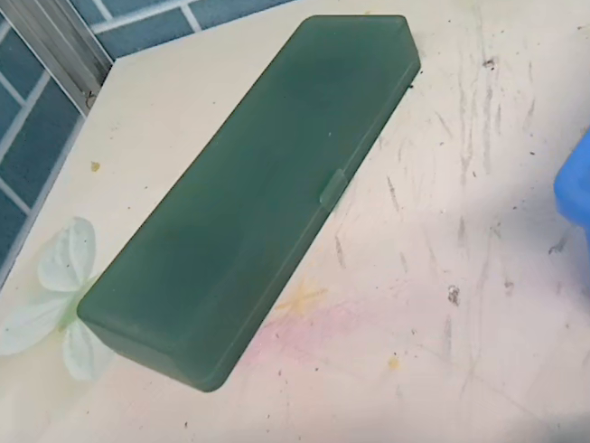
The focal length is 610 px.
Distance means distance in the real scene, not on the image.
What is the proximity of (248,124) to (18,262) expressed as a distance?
0.15 metres

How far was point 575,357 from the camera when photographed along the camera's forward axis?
182 mm

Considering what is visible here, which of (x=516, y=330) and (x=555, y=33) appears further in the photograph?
(x=555, y=33)

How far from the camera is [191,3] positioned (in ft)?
1.60

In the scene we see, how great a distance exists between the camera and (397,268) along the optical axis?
0.24 metres

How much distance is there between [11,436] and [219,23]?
32.1cm

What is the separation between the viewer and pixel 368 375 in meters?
0.21

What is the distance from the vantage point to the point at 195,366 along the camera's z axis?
236 mm

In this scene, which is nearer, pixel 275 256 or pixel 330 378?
pixel 330 378

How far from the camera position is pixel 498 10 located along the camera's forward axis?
32.2 centimetres

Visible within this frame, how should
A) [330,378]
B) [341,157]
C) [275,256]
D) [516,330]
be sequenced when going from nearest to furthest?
[516,330]
[330,378]
[275,256]
[341,157]

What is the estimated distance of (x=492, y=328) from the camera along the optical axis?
0.668ft

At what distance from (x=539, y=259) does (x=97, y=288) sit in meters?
0.18

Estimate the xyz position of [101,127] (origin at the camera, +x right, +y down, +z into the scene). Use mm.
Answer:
(-121, -55, 426)

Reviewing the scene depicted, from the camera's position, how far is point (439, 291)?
22.4cm

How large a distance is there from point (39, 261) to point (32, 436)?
106 mm

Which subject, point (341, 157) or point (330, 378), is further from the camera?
point (341, 157)

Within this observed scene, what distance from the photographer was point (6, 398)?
297mm

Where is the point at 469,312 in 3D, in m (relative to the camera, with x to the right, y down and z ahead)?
(0.065, 0.032, 0.212)

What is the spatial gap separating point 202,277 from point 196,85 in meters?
0.19

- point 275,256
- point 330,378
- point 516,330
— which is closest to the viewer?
point 516,330

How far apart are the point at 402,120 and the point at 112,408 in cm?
17.8

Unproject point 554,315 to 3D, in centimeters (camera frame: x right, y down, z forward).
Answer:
(9.0, 3.1, 19.6)
